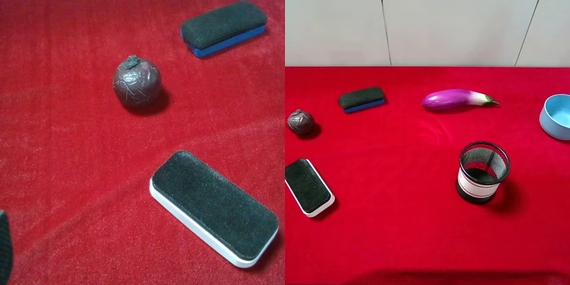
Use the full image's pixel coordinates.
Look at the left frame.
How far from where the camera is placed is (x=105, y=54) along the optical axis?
1.741 ft

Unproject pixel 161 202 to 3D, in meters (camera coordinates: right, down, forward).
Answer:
(0.024, 0.073, 0.361)

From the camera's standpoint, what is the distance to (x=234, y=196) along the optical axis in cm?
33.8

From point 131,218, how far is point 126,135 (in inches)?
4.83

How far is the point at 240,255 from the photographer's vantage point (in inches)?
12.05

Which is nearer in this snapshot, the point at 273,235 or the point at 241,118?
the point at 273,235

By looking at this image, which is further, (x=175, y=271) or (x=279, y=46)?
(x=279, y=46)

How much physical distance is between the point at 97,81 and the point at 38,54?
0.471ft

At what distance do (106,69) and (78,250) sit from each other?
301mm

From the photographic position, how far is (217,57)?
50.2 cm

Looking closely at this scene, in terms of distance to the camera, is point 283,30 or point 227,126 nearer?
point 227,126

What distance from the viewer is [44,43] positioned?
0.56 m

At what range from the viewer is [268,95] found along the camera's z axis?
44.5 centimetres

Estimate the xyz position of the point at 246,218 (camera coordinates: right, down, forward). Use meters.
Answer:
(0.112, 0.082, 0.324)

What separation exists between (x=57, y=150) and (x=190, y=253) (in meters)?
0.23

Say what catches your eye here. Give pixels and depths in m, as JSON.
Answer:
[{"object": "white-based eraser", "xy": [214, 205], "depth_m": 0.334}, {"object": "ball", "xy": [137, 83], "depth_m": 0.404}, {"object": "red worktop", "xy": [44, 178], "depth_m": 0.399}, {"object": "blue-based eraser", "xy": [224, 26], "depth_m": 0.482}]

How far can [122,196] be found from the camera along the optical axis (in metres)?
0.38

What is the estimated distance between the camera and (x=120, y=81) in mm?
412
